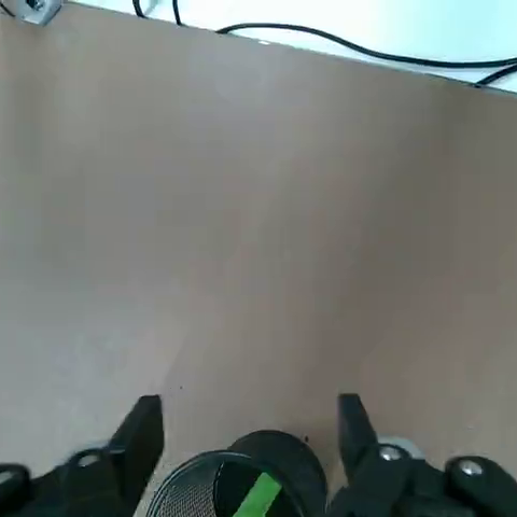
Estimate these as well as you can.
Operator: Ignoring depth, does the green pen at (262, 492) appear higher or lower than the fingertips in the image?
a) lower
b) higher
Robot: a
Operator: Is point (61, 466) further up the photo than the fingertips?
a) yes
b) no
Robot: b
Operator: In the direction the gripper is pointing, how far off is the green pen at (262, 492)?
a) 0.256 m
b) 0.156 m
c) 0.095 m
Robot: c
